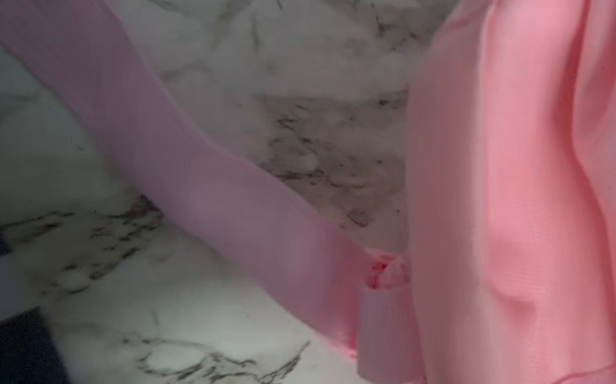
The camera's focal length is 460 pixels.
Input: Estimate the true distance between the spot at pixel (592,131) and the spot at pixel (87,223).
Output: 122 mm
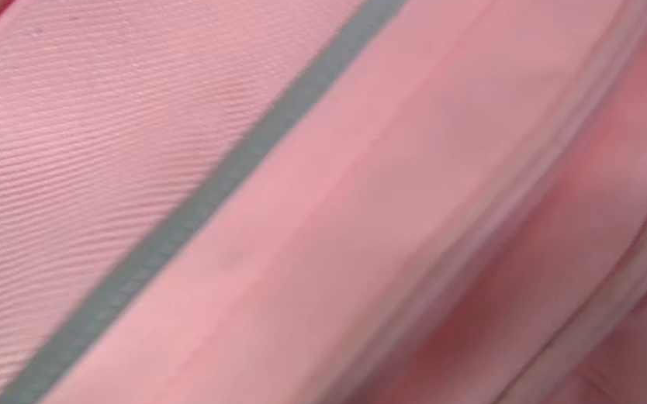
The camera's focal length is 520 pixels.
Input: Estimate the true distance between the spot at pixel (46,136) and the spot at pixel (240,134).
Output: 45 mm
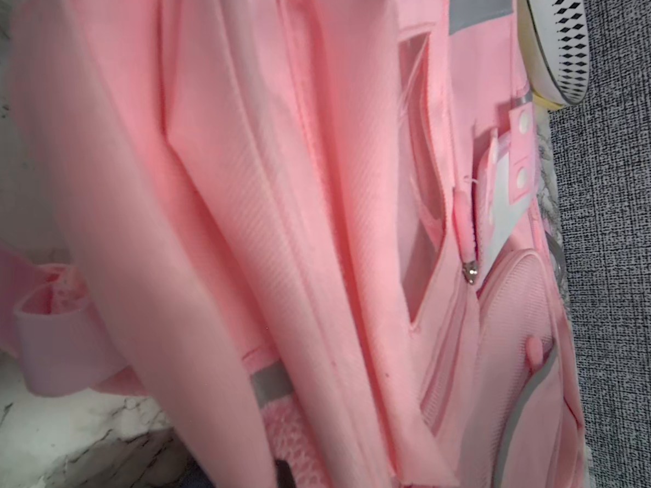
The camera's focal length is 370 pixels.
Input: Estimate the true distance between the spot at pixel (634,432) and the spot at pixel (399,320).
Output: 652 mm
